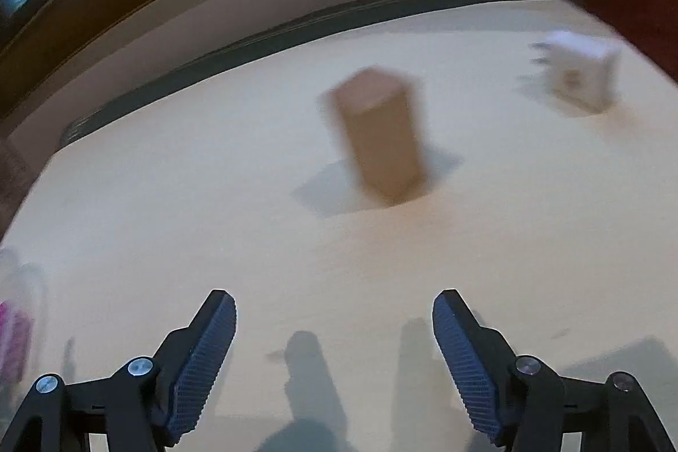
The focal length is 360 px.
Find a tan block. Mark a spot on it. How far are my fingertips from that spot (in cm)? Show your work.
Where the fingertips would meet: pixel (340, 301), depth: about 12.9 cm
Tan block: pixel (374, 104), depth: about 14.4 cm
Ahead = object depth - fingertip depth = 14.4 - 12.9 = 1.5 cm
Right of the fingertips: about 1.4 cm
Down from the fingertips: about -7.7 cm
Straight-line distance = sqrt(ahead^2 + right^2 + down^2) = sqrt(1.5^2 + 1.4^2 + (-7.7)^2) = 8.0 cm
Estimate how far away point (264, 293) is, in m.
0.165
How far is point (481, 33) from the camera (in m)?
0.273
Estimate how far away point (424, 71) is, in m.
0.252
